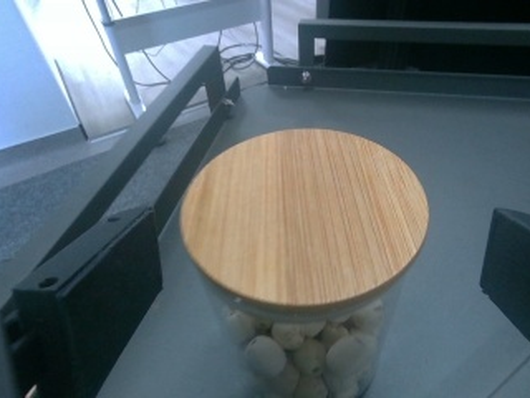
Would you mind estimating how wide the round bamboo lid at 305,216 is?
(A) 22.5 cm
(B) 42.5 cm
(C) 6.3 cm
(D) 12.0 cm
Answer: (C) 6.3 cm
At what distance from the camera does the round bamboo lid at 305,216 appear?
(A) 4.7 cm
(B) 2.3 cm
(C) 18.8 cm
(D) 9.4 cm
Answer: (D) 9.4 cm
